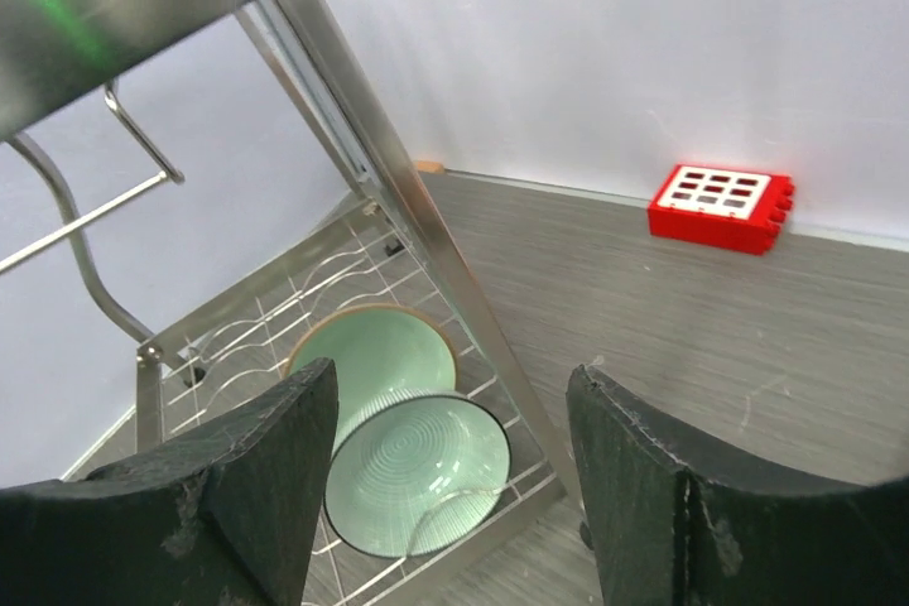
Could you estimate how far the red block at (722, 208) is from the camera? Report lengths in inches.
17.4 inches.
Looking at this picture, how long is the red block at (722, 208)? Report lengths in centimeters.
10.4 centimeters.
